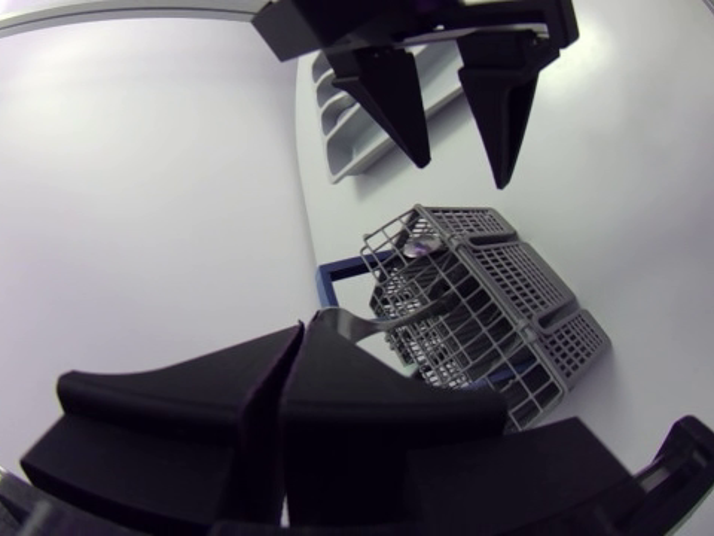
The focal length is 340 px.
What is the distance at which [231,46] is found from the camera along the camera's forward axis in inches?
34.76

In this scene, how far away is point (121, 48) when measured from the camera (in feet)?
2.28

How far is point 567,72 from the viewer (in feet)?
0.82

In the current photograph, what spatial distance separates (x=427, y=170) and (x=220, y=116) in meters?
0.66

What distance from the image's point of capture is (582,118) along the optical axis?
25.2 centimetres

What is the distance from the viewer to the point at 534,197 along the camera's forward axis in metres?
0.32

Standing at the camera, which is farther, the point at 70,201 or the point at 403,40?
the point at 70,201

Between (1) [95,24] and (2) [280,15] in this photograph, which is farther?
(1) [95,24]

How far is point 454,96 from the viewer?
1.163 ft

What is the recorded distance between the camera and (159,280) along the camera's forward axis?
2.151 ft

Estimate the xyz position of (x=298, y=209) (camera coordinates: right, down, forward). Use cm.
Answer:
(-15.3, -15.4, 86.4)

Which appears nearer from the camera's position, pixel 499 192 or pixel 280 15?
pixel 280 15

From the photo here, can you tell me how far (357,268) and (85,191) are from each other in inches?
28.43

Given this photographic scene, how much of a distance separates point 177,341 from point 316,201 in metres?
0.46

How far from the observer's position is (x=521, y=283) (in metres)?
0.27

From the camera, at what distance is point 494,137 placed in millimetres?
139

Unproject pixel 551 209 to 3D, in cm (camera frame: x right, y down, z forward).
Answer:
(20.3, -5.6, 30.5)

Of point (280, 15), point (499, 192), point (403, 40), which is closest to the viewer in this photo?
point (280, 15)

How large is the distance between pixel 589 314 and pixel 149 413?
0.34 meters

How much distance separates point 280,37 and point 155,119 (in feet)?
2.79

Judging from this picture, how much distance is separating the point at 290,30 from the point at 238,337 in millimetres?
705

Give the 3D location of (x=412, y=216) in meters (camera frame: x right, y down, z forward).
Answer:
(0.054, -0.048, 0.316)

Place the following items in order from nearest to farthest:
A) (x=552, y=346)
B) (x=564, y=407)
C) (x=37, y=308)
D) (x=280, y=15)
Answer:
(x=280, y=15) → (x=552, y=346) → (x=564, y=407) → (x=37, y=308)
